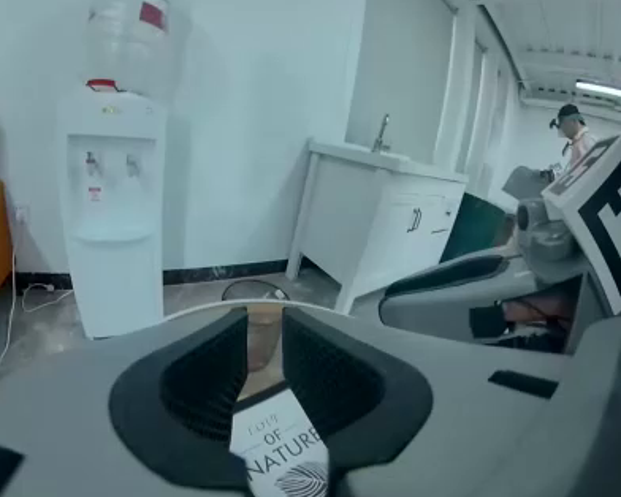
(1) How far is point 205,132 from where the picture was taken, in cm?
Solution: 85.1
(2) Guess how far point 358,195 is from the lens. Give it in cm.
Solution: 104.6
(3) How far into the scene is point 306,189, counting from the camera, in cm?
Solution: 126.9
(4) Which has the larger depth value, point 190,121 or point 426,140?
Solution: point 426,140
